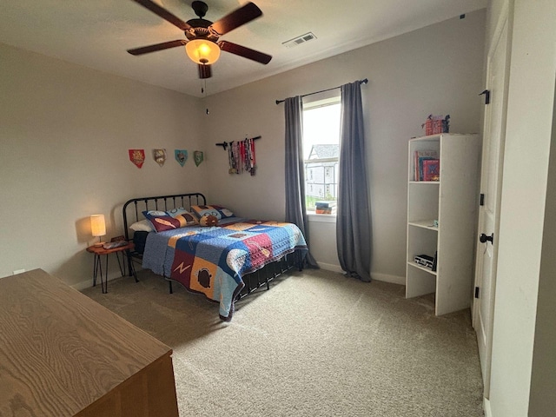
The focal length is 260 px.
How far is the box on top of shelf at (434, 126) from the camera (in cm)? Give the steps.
Endpoints: (421, 125), (449, 125)
True size: about 24.7 cm
Size in the image = 449 - 421 = 28 px
Distance = focal length * true size / size in the image = 260 * 24.7 / 28 = 229.4 cm
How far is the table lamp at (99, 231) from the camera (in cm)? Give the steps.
Endpoints: (96, 214), (99, 244)
True size: about 36.1 cm
Size in the image = sqrt((99 - 96)^2 + (244 - 214)^2) = 30 px
Distance = focal length * true size / size in the image = 260 * 36.1 / 30 = 312.9 cm
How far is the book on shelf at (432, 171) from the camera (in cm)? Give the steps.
Endpoints: (431, 159), (431, 181)
True size: about 20.2 cm
Size in the image = 181 - 159 = 22 px
Distance = focal length * true size / size in the image = 260 * 20.2 / 22 = 238.7 cm
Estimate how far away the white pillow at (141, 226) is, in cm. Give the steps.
Endpoints: (129, 227), (153, 228)
True size: about 31.3 cm
Size in the image = sqrt((153 - 129)^2 + (228 - 227)^2) = 24 px
Distance = focal length * true size / size in the image = 260 * 31.3 / 24 = 339.1 cm
